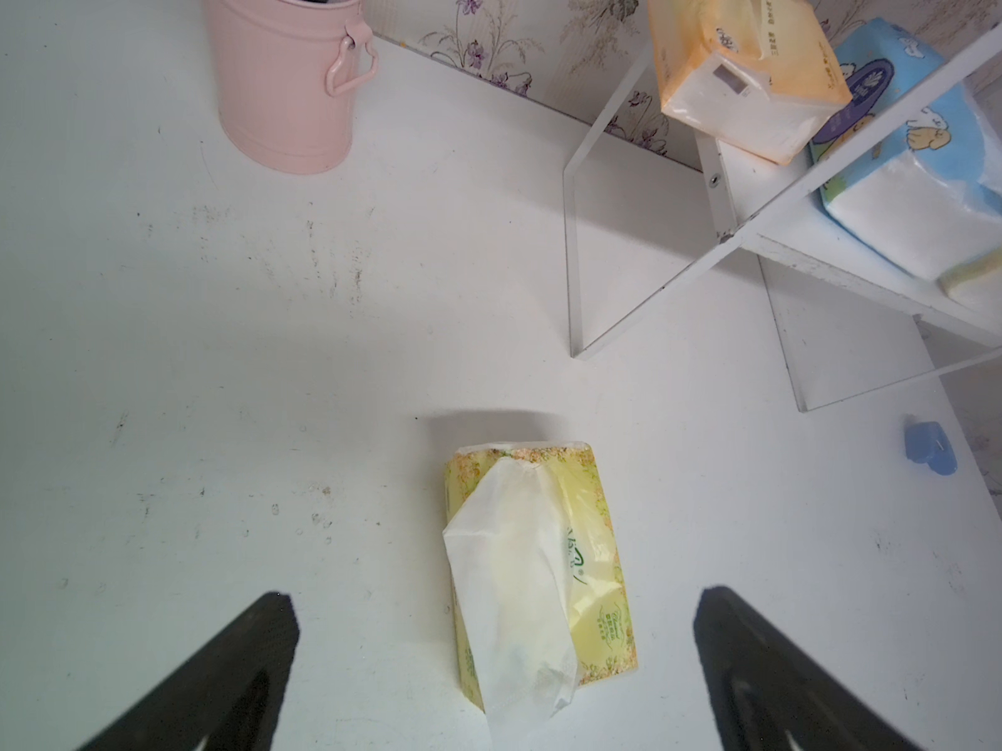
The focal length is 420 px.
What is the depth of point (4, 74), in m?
0.263
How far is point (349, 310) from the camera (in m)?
0.296
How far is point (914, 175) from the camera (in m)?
0.229
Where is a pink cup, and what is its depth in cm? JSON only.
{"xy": [284, 45], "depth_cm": 23.8}
